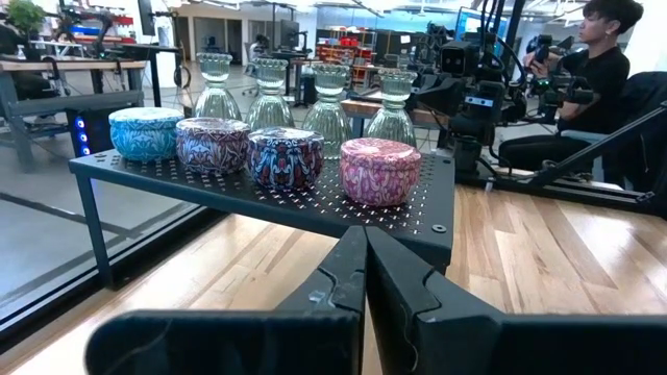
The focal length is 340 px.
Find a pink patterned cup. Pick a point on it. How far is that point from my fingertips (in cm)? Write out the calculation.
Where the fingertips would meet: pixel (367, 250), depth ≈ 11.0 cm
Pink patterned cup: pixel (380, 161), depth ≈ 23.3 cm
Forward = object depth − fingertip depth = 23.3 − 11.0 = 12.3 cm
Right of the fingertips ≈ 2.1 cm
Down from the fingertips ≈ -4.0 cm
Straight-line distance = √(forward² + right² + down²) = √(12.3² + 2.1² + (-4.0)²) = 13.1 cm
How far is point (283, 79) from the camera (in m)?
0.381
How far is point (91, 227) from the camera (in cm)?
31.0
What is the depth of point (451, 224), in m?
0.232
